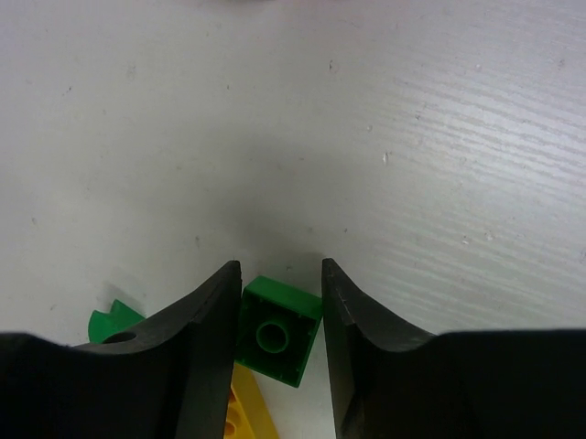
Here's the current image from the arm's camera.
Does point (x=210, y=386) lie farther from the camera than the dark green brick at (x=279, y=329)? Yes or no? no
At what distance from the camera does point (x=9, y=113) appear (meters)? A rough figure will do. 0.17 m
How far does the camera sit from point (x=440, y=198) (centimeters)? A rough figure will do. 14 cm
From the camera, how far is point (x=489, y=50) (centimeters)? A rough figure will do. 13 cm
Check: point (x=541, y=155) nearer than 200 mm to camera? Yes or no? yes
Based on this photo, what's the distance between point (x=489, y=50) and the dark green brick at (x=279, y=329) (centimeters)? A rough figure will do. 13 cm
